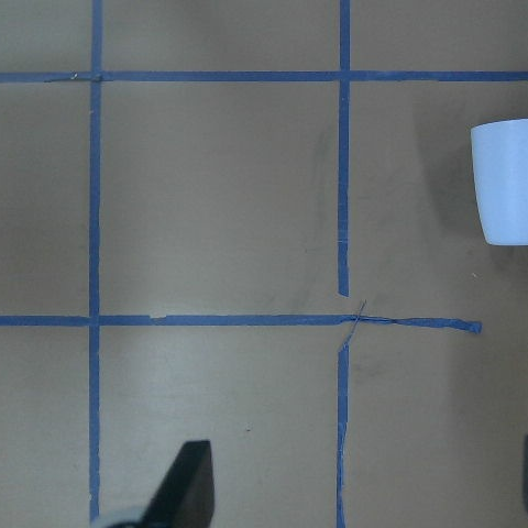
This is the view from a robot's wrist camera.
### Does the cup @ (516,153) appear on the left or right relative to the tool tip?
Right

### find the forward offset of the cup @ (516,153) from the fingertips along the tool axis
29.3 cm

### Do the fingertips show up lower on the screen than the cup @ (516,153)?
Yes

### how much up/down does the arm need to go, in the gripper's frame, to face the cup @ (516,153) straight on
Up by 12.4 cm

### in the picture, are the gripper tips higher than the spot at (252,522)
Yes

